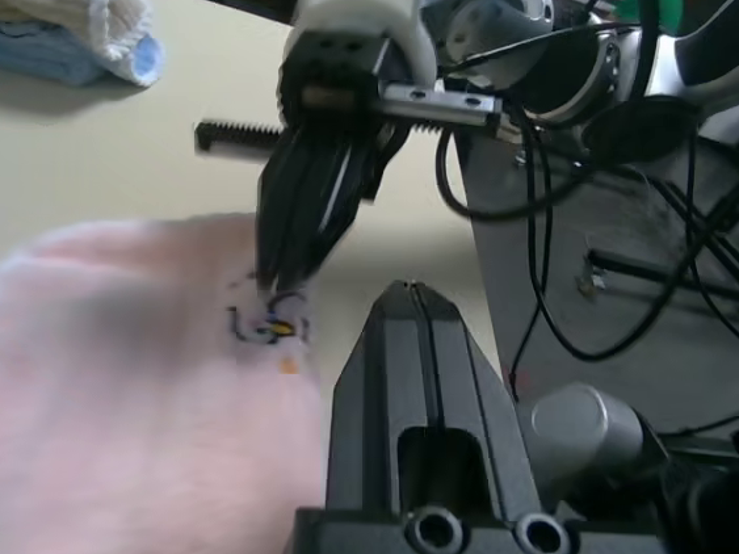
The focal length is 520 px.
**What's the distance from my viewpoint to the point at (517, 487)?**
Around 7.1 centimeters.

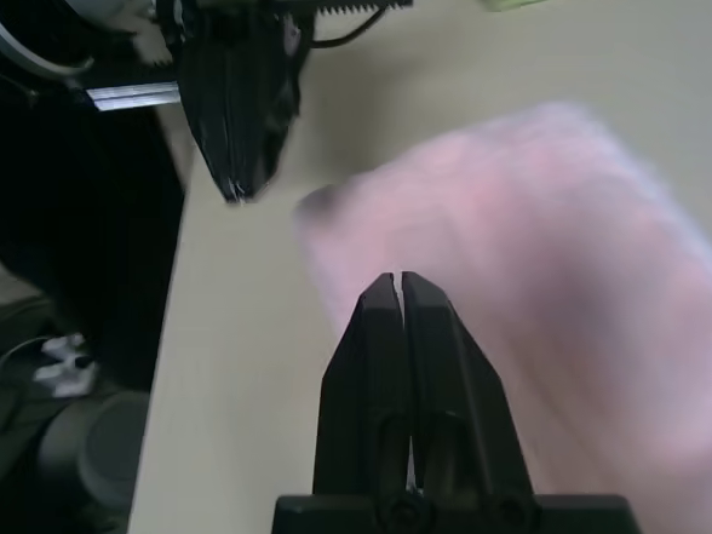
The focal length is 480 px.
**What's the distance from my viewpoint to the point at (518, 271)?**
Around 20.4 centimeters.

